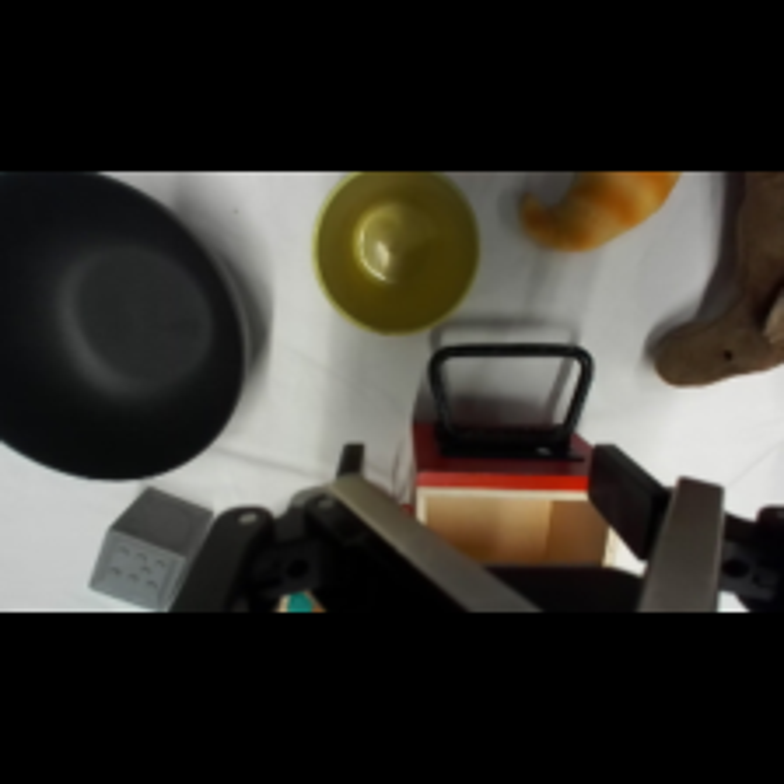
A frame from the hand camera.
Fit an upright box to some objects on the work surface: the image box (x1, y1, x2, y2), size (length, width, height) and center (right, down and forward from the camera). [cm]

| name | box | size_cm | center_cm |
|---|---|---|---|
| yellow bowl | [315, 172, 480, 336] | [8.4, 8.2, 7.0] | [0.4, -8.2, 24.5] |

